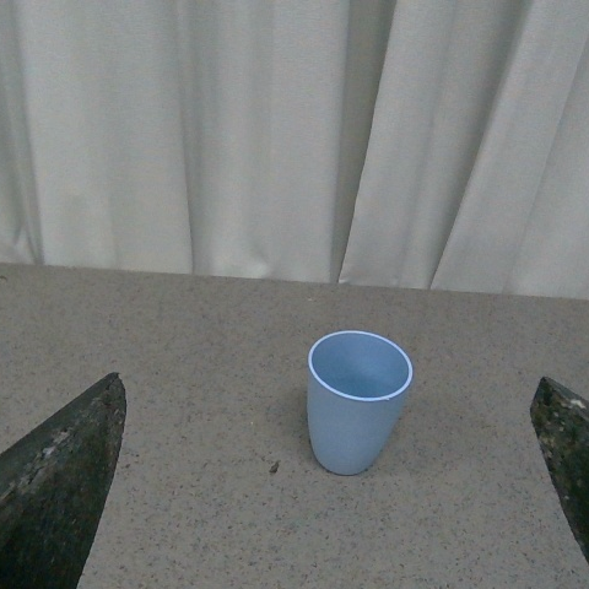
Judging from the image, the blue cup is about 117 mm long.
From the image, the width of the blue cup is estimated at 73 mm.
